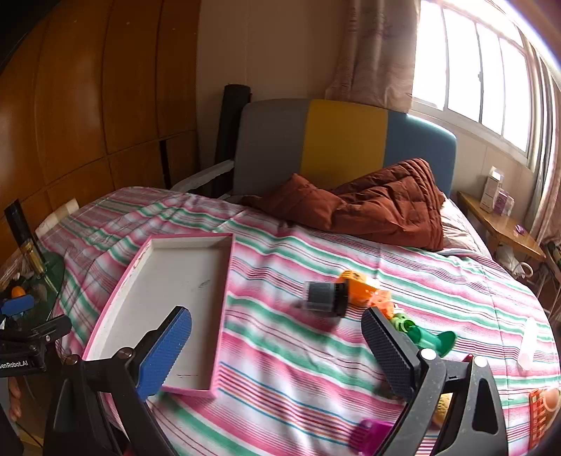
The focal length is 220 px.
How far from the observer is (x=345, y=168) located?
90.5cm

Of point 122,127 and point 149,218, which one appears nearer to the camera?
point 149,218

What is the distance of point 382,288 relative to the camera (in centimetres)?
34.9

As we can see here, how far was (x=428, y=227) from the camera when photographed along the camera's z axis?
438mm

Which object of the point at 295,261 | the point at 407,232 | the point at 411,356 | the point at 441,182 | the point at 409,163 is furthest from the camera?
the point at 441,182

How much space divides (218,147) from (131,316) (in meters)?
1.152

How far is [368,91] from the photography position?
0.775m

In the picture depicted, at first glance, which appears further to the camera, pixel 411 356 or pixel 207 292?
pixel 207 292

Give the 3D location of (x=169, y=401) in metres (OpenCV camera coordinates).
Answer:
(-0.123, 0.180, 0.177)

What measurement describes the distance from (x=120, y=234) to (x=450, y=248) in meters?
0.905

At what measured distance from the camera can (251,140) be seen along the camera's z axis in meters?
1.035

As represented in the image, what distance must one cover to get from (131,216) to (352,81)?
1156 millimetres

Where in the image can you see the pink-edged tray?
[182, 302]

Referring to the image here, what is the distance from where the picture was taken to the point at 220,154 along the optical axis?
3.880 feet

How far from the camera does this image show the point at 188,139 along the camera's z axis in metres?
1.306

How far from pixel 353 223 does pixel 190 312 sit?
369 mm

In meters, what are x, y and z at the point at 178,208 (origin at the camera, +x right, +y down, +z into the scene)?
(-0.280, -0.104, 0.570)

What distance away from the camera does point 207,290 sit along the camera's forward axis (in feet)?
1.065
